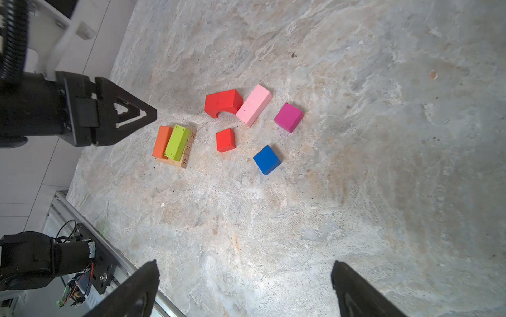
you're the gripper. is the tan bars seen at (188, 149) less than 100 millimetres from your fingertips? No.
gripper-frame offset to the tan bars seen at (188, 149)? Left 105 millimetres, down 36 millimetres, forward 271 millimetres.
